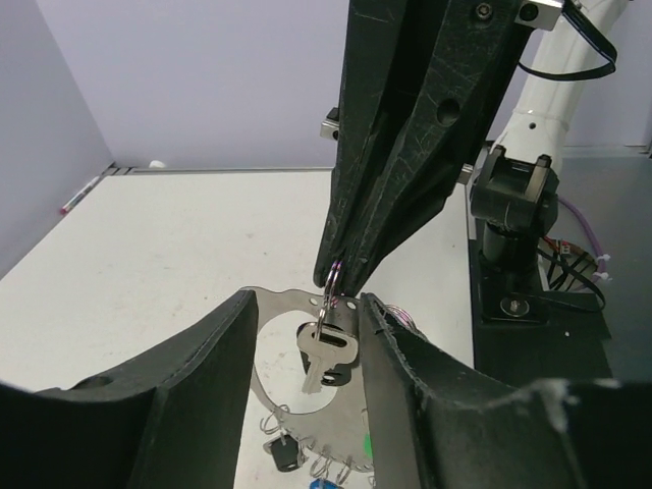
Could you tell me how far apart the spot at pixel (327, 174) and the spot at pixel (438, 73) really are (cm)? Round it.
About 63 cm apart.
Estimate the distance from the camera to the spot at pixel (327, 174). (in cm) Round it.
It's roughly 78 cm from the lens.
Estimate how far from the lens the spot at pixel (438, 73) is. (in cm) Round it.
Close to 16 cm.
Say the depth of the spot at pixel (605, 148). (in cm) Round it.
That's 73 cm.
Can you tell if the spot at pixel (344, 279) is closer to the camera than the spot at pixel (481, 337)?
yep
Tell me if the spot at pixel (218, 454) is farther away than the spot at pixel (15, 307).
nope
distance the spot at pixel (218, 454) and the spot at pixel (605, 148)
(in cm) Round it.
82 cm or so.
